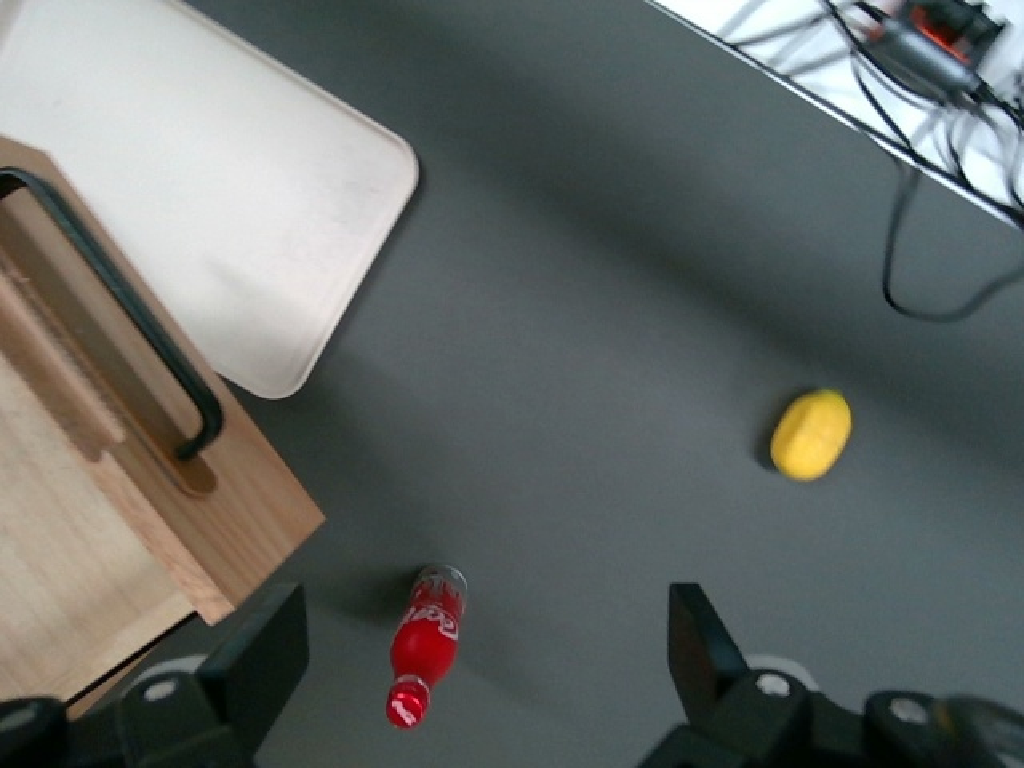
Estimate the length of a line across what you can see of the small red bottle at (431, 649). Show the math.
Actual size ≈ 5.1 cm
Edges: (394, 637), (455, 657)
Size in pixels = √((455 − 394)² + (657 − 637)²) = 64 px
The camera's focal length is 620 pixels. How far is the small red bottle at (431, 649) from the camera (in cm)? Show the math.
Distance = focal length × actual size / size in pixels = 620 × 5.1 / 64 = 49.4 cm
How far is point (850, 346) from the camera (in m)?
0.58
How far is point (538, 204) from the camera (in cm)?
56.1
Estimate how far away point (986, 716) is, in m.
0.09
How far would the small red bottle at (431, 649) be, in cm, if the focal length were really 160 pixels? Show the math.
Distance = focal length × actual size / size in pixels = 160 × 5.1 / 64 = 12.8 cm
